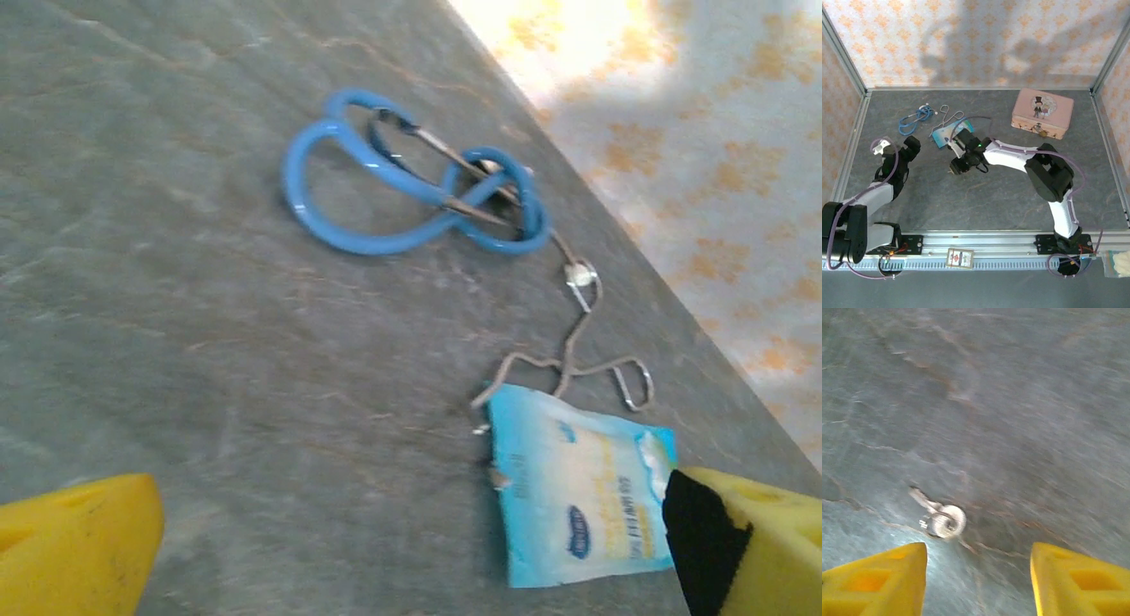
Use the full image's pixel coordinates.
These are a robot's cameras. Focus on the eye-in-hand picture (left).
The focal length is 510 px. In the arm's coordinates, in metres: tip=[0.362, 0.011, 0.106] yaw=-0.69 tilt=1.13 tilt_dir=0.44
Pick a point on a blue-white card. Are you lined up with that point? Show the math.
Blue-white card: pixel (584, 494)
Going straight down, the gripper lands at: (214, 534)
Gap right in the image ≈ 0.179 m
Gap up in the image ≈ 0.026 m
Image right, in the arm's axes = (cos(yaw), sin(yaw)) = (cos(-0.69), sin(-0.69)) = (0.771, -0.637)
Image up, in the arm's axes = (-sin(yaw), cos(yaw)) = (0.637, 0.771)
Move = gap right × image right + gap up × image up = 0.179 × (0.771, -0.637) + 0.026 × (0.637, 0.771) = (0.155, -0.094) m
Goal = tip + move = (0.362, 0.011) + (0.155, -0.094) = (0.517, -0.083) m
Length of the move = √(0.155² + (-0.094)²) = 0.181 m
Lined up (within 0.02 m)? 0.181 ≥ 0.02, so no
